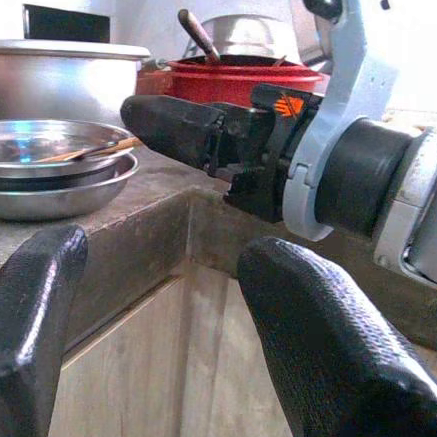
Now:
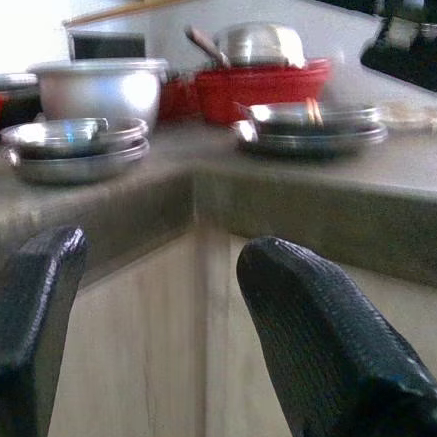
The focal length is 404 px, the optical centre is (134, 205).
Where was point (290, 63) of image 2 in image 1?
[283, 65]
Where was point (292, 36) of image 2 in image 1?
[287, 35]
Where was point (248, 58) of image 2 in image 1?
[238, 55]
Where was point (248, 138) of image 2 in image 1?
hidden
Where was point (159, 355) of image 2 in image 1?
[132, 425]
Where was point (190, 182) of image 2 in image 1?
[185, 211]
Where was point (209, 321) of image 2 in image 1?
[190, 374]
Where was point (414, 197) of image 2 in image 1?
out of view
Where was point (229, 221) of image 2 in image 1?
[232, 266]
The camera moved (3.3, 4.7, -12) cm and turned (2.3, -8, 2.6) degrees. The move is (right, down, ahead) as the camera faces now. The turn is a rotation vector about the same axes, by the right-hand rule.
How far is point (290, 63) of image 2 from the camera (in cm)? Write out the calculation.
In image 1: (283, 65)
Lens distortion: small
With the camera's turn undone = (283, 65) rotated by (-2.3, 8, -2.6) degrees = (342, 67)
Disparity in x = 342 - 290 = 52 px
Pixels from centre = 342 - 134 = 208 px
Depth = (focal length * move right - pixels from centre * move ahead) / disparity = (404 * 3.3 - 208 * (-12)) / 52 = (1333.2 - (-2496)) / 52 = 3829.2 / 52 = 73.6 cm
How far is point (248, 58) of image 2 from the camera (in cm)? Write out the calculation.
In image 1: (238, 55)
Lens distortion: small
With the camera's turn undone = (238, 55) rotated by (-2.3, 8, -2.6) degrees = (292, 61)
Disparity in x = 292 - 248 = 44 px
Pixels from centre = 292 - 134 = 158 px
Depth = (focal length * move right - pixels from centre * move ahead) / disparity = (404 * 3.3 - 158 * (-12)) / 44 = (1333.2 - (-1896)) / 44 = 3229.2 / 44 = 73.4 cm
